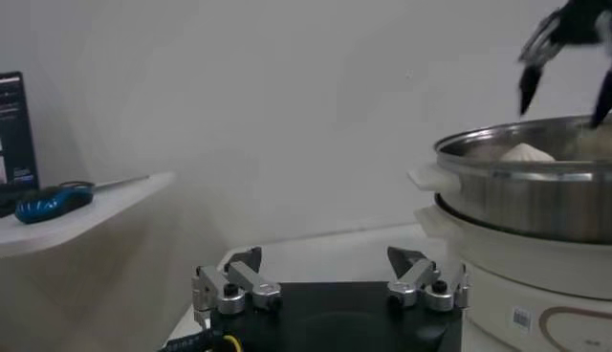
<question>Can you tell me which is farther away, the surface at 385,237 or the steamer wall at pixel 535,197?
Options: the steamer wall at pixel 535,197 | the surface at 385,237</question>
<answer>the surface at 385,237</answer>
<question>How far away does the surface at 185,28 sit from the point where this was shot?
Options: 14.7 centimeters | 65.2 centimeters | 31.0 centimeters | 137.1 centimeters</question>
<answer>65.2 centimeters</answer>
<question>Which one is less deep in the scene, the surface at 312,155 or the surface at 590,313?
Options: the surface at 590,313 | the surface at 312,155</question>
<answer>the surface at 590,313</answer>
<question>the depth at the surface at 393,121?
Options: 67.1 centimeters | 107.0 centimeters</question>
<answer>67.1 centimeters</answer>
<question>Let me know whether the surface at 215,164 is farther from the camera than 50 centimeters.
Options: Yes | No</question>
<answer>Yes</answer>
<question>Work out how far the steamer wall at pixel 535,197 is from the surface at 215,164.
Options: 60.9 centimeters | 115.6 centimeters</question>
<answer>60.9 centimeters</answer>
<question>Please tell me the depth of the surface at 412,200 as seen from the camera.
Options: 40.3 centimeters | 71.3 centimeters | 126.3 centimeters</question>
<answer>71.3 centimeters</answer>
